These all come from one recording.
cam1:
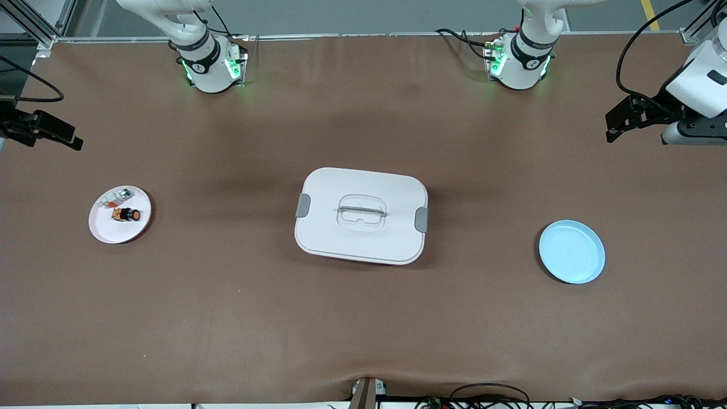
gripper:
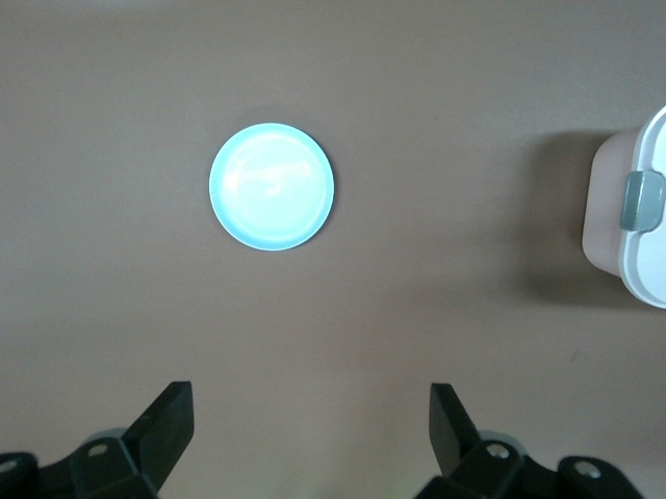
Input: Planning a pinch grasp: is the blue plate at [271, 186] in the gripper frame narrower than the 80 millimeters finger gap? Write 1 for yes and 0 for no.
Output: 0
